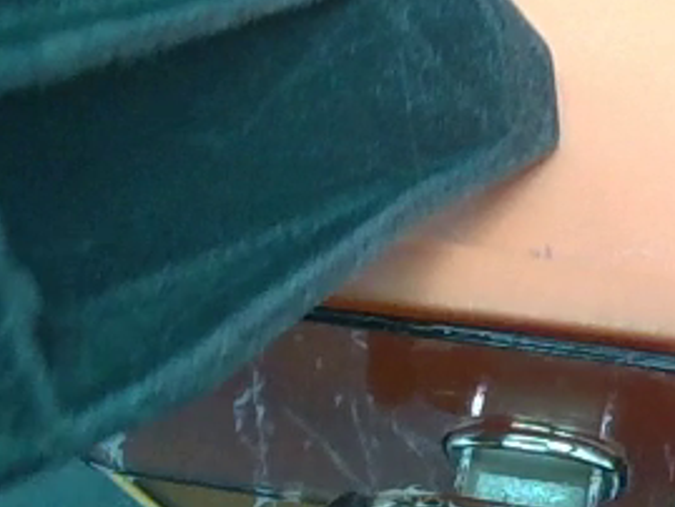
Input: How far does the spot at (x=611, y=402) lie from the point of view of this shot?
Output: about 121 mm
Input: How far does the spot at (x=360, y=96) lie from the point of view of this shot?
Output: about 103 mm
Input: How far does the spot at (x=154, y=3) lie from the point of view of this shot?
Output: about 84 mm
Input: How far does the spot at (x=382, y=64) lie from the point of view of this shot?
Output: about 104 mm
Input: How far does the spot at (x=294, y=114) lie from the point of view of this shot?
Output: about 98 mm
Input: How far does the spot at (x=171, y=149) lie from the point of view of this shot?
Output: about 89 mm
